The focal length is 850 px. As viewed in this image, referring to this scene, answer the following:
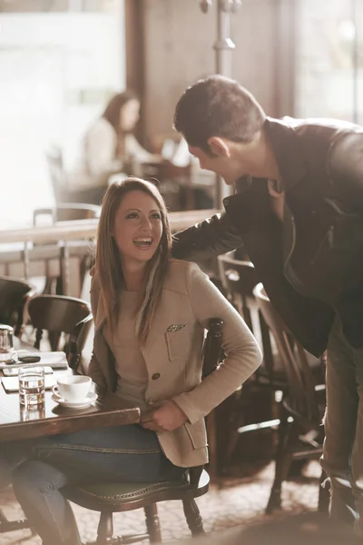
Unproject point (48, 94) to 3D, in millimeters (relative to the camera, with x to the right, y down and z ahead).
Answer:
(-1613, -2153, 10305)

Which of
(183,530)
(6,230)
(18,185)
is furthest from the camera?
(18,185)

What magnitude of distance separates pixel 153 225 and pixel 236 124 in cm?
41

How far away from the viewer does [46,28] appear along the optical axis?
10242 mm

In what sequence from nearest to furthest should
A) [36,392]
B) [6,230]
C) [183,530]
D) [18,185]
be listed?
[36,392], [183,530], [6,230], [18,185]

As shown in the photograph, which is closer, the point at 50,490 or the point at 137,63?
the point at 50,490

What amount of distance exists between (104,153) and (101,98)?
2554 mm

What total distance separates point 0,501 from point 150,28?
8.00m

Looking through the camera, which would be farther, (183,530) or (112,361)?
(183,530)

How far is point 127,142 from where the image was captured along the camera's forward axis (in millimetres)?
8750

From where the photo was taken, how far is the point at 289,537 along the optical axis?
0.78 m

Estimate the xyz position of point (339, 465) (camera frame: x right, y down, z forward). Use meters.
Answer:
(0.43, 0.52, 2.30)

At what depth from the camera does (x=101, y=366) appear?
2.33 metres

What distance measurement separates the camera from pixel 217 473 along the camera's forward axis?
10.8 ft

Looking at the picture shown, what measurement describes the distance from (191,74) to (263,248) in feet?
27.4

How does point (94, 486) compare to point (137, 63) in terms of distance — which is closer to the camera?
point (94, 486)

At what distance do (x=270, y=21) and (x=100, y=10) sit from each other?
81.9 inches

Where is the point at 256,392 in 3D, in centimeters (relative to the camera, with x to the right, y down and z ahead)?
(37, 59, 417)

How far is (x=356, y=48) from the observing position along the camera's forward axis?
9.45 m

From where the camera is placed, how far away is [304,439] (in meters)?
3.04

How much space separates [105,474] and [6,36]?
8.89 m

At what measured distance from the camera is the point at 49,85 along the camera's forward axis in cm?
1033

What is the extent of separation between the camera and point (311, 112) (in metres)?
10.1
